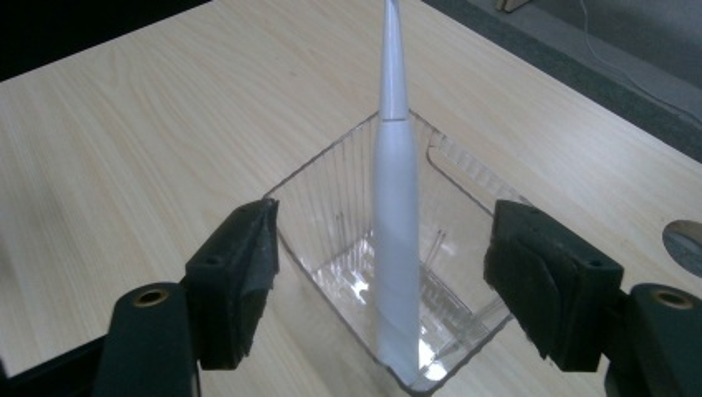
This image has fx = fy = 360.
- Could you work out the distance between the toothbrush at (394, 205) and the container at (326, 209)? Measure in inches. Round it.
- 2 inches
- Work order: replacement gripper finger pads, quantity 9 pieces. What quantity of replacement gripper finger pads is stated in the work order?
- The work order states a quantity of 9 pieces.
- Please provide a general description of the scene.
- A clear plastic container rests on a light wood-grain table, with a long, white, tapered object standing upright in front of or inside it. Two dark gripper fingers extend into view from the left and right. A grey floor with a thin cable is visible in the upper right.
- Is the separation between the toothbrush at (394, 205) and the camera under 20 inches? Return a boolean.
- true
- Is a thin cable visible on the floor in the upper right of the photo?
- Yes, it is.
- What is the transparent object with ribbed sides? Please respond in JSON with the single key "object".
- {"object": "clear plastic container"}
